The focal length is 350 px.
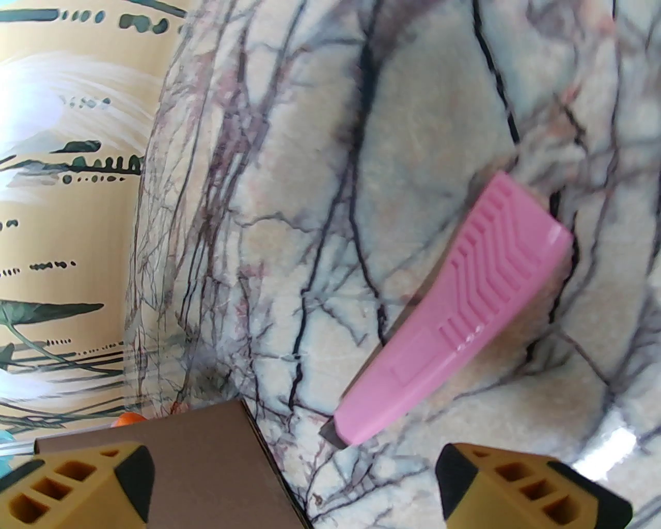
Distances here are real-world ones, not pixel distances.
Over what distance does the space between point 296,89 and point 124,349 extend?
59.6 cm

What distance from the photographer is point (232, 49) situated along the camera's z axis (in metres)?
0.22

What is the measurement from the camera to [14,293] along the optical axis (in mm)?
408

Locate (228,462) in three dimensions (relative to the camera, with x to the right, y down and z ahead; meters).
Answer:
(-0.049, 0.137, 0.213)

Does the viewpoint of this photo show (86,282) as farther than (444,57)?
Yes

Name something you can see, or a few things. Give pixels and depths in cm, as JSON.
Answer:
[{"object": "cutter", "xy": [454, 320], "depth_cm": 11.4}, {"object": "box", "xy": [206, 465], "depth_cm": 20.5}]

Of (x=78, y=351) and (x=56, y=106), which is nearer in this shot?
(x=56, y=106)

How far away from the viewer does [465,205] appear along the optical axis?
0.375 ft

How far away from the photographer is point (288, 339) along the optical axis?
0.20 meters

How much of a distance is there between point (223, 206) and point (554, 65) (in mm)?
222

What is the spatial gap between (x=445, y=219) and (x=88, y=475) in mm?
143

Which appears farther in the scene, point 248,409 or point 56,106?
point 56,106

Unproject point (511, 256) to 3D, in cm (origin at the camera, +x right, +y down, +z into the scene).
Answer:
(7.0, -0.4, 9.6)

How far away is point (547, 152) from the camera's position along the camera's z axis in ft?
0.28

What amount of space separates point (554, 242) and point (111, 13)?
0.44 meters

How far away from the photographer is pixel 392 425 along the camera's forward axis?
148 mm

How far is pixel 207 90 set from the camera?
25.4 cm

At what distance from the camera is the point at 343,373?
0.554 feet
